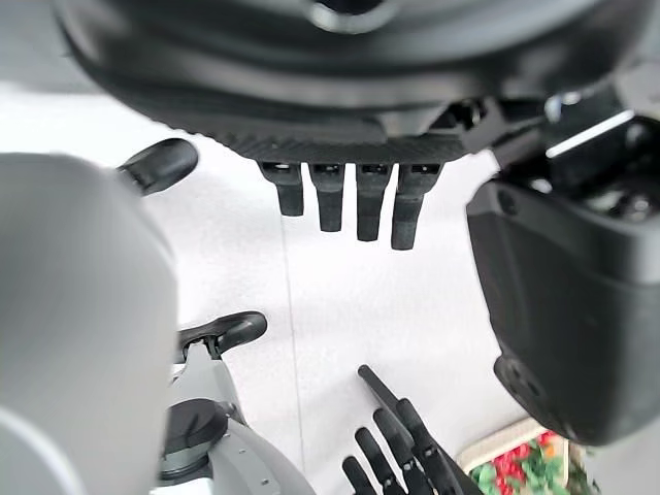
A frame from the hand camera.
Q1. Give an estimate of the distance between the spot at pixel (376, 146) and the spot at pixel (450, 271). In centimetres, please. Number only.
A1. 78.5

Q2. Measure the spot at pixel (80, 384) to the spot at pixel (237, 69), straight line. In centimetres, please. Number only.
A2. 18.2

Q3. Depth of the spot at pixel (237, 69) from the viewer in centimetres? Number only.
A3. 4.6

